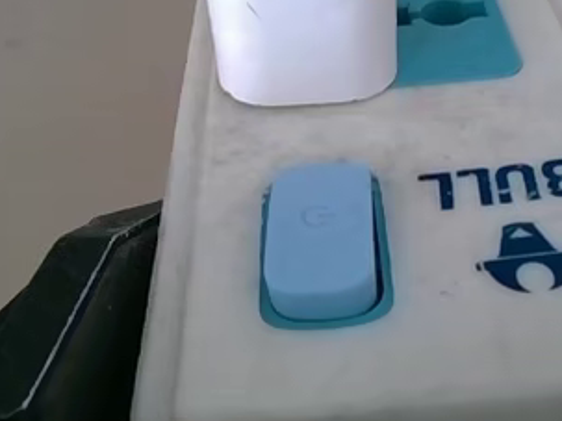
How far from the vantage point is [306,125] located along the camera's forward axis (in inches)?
3.45

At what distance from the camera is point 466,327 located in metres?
0.068

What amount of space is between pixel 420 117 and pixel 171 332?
0.038 metres

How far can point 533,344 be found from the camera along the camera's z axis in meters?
0.065

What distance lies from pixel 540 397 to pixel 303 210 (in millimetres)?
29

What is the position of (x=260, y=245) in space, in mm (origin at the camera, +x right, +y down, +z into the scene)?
(-2, 4, 76)

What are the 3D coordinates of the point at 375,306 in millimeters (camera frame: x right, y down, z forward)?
(9, 9, 70)

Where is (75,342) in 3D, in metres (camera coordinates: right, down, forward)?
(-0.018, 0.011, 0.067)

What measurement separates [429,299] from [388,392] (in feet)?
0.034

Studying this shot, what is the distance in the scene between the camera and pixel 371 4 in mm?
81

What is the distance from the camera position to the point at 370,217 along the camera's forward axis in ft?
0.243

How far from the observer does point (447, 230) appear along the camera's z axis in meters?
0.075

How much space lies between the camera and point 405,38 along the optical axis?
0.318 feet

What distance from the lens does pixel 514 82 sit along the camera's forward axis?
0.088 meters

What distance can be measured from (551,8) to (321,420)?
0.220ft

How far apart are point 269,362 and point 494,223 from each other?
2.7cm

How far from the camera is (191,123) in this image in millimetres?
91

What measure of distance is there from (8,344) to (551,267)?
1.99 inches
